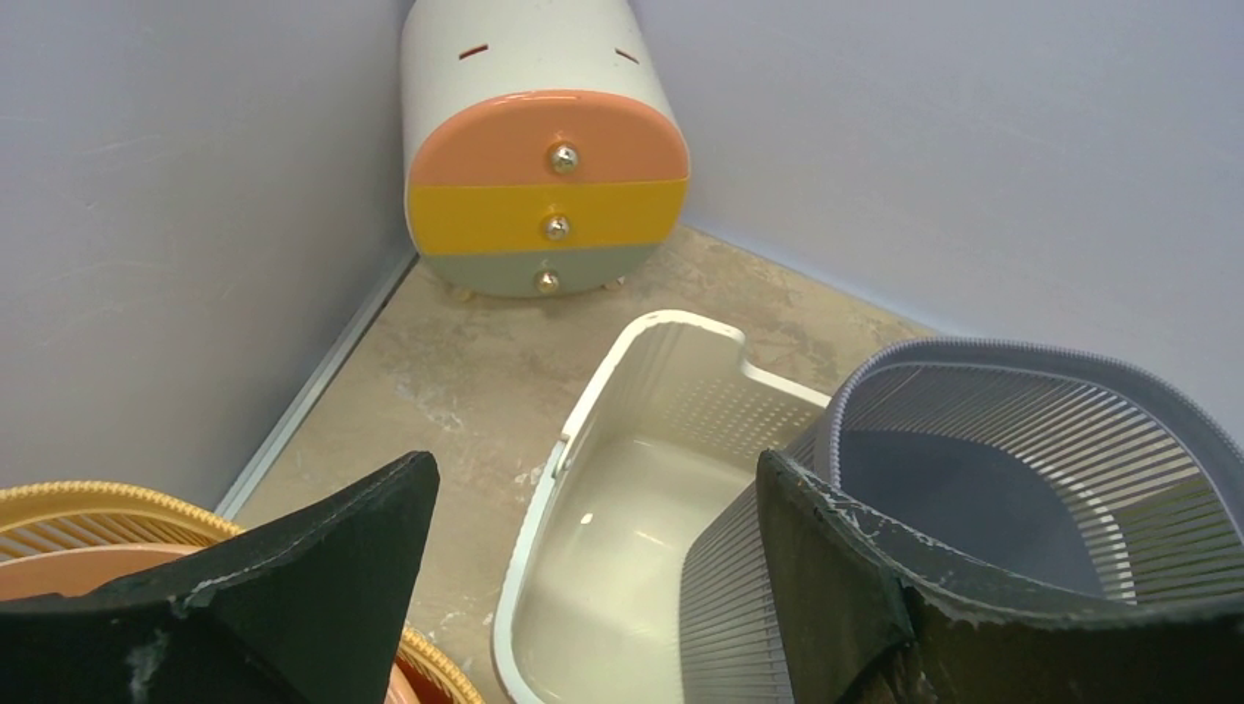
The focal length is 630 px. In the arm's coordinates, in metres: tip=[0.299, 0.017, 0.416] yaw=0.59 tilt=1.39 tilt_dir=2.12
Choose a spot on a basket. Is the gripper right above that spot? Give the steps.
Basket: at (57, 514)
Going straight down, the gripper lands at: (512, 651)
Error right in the image ~ -0.173 m
Error up in the image ~ 0.010 m
Image right, in the arm's axes = (cos(yaw), sin(yaw)) = (cos(0.59), sin(0.59)) = (0.831, 0.556)
Image up, in the arm's axes = (-sin(yaw), cos(yaw)) = (-0.556, 0.831)
Move = error right * image right + error up * image up = -0.173 * (0.831, 0.556) + 0.010 * (-0.556, 0.831) = (-0.149, -0.088) m
Target = tip + move = (0.299, 0.017) + (-0.149, -0.088) = (0.150, -0.071) m
Length of the move = sqrt((-0.149)**2 + (-0.088)**2) = 0.173 m
Lined up (within 0.02 m)? 0.173 >= 0.02, so no
